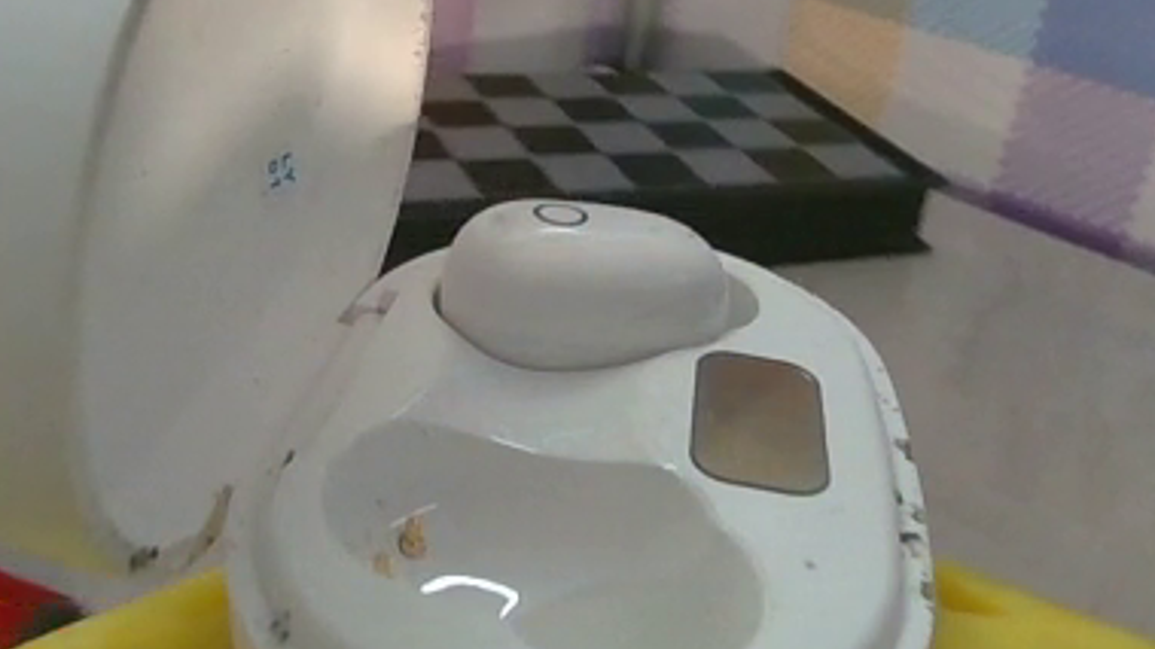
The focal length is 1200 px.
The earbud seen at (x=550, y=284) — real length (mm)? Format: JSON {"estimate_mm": 20}
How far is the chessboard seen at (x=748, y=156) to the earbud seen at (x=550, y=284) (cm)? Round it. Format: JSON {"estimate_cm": 57}
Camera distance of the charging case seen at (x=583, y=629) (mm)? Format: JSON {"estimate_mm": 61}
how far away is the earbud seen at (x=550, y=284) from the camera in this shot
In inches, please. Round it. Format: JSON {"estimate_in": 3}
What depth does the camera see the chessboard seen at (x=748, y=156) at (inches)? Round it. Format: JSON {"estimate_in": 25}
